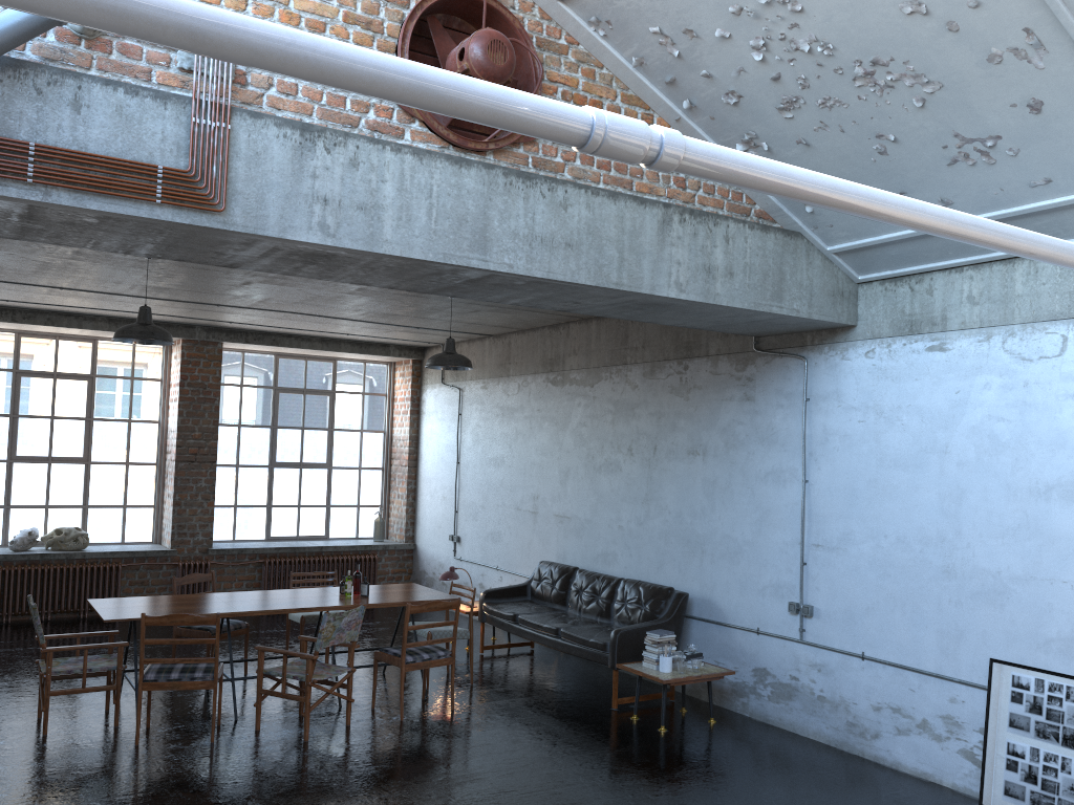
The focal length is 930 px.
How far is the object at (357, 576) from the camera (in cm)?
886.7
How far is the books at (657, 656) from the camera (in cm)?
822.7
